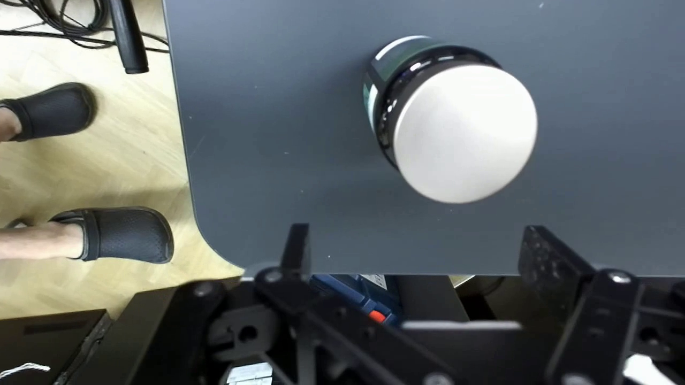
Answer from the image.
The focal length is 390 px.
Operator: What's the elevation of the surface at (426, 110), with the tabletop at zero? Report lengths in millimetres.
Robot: Around 118 mm.
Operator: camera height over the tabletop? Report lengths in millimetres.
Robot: Around 265 mm.
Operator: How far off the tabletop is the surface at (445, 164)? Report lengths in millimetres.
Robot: Around 118 mm.
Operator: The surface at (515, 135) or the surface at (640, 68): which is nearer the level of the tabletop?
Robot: The surface at (640, 68).
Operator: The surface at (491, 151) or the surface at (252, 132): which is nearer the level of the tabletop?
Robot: The surface at (252, 132).
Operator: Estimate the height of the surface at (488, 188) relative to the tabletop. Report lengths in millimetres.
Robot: Around 118 mm.
